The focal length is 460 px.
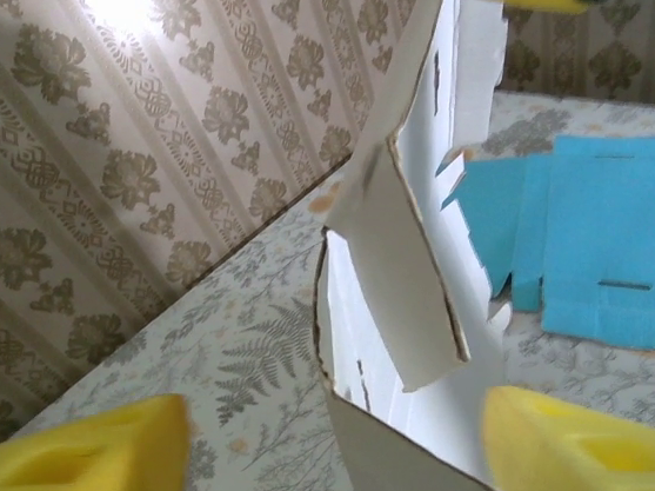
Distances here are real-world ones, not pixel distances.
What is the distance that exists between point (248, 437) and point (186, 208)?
29.4 centimetres

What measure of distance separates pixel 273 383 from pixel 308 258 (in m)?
0.17

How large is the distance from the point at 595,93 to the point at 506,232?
0.37m

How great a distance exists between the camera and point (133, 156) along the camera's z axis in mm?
512

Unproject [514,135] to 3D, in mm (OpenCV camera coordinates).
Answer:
(257, -151, 629)

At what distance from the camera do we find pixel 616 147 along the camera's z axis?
1.715 feet

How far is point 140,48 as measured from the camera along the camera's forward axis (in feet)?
1.58

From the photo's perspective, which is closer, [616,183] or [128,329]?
[616,183]

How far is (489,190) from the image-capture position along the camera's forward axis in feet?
1.75

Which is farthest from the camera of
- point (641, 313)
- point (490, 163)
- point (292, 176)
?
point (292, 176)

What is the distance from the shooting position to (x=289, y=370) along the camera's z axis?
1.484ft

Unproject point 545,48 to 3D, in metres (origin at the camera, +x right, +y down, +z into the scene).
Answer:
(0.331, -0.299, 0.692)

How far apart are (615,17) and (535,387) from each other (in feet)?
1.71

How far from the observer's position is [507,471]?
3.04 inches

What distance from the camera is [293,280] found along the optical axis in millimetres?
547

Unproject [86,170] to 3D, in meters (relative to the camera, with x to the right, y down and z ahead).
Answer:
(-0.257, -0.080, 0.485)

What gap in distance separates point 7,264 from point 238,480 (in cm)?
31.8

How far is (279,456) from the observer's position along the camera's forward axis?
1.273ft

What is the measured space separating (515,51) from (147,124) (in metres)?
0.58

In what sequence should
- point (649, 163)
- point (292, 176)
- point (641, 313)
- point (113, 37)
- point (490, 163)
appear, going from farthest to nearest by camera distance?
1. point (292, 176)
2. point (490, 163)
3. point (649, 163)
4. point (113, 37)
5. point (641, 313)

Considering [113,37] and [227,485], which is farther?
[113,37]

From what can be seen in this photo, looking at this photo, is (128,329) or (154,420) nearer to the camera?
(154,420)

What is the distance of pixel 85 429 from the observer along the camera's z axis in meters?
0.08
